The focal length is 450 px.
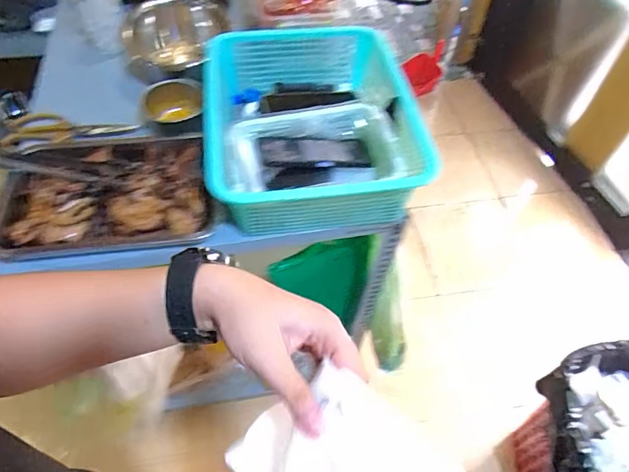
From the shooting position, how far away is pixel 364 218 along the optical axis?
652mm

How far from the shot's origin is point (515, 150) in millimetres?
2200

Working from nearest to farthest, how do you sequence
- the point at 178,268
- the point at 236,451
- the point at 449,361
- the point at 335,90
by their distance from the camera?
the point at 178,268, the point at 236,451, the point at 335,90, the point at 449,361

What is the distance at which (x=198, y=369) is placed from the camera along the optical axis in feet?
3.827

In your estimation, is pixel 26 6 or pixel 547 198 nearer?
pixel 26 6

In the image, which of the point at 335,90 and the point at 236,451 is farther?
the point at 335,90

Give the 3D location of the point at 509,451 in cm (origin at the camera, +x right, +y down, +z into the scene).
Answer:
(54.9, 61.0, 129.1)

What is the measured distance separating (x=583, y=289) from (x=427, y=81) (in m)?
1.211

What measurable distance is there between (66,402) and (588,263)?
1707mm

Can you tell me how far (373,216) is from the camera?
0.654 metres

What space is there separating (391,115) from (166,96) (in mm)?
389

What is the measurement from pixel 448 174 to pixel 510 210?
0.287 meters

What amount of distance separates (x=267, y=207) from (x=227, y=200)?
5.7 centimetres

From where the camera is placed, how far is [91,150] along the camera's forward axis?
2.269 feet

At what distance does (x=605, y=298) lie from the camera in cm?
157.8

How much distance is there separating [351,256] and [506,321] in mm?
941

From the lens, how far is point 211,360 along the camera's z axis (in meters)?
1.165

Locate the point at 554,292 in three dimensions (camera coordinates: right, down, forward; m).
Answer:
(0.841, 0.197, 1.606)

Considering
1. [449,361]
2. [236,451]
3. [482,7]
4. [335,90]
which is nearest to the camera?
[236,451]

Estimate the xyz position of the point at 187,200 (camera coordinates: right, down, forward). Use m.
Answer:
(-0.181, -0.051, 0.640)

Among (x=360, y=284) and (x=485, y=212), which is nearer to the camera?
(x=360, y=284)

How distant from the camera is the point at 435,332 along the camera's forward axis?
1.502 metres

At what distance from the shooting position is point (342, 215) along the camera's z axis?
633 millimetres
